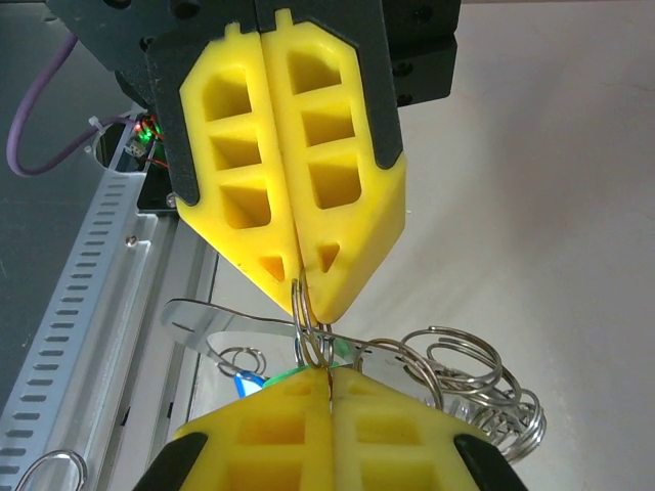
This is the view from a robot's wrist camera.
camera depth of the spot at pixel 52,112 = 0.447 metres
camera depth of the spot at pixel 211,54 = 0.088 metres
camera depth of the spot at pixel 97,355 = 0.296 metres
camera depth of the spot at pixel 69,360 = 0.295 metres
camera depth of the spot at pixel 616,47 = 0.479 metres
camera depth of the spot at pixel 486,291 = 0.314 metres
